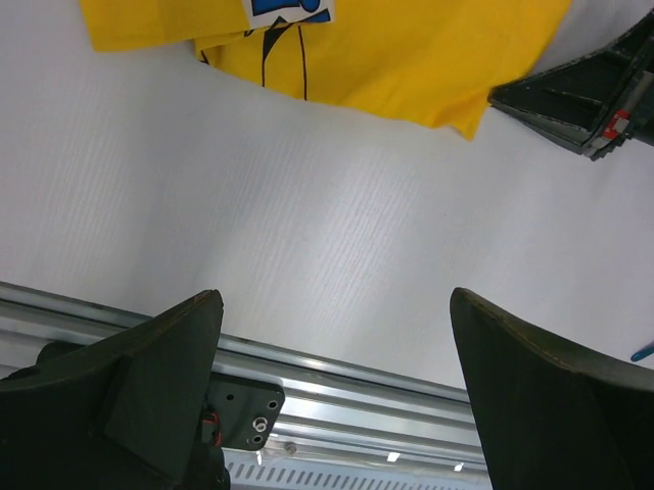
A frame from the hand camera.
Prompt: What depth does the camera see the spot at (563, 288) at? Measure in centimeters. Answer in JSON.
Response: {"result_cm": 42.5}

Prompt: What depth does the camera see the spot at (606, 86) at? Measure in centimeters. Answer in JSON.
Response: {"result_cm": 28.0}

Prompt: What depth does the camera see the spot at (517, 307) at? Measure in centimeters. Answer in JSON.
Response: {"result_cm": 41.8}

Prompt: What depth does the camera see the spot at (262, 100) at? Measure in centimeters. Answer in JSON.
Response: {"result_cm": 28.5}

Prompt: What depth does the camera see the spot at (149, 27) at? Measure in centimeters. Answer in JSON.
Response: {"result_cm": 25.2}

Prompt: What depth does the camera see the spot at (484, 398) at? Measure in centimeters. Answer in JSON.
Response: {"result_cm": 11.4}

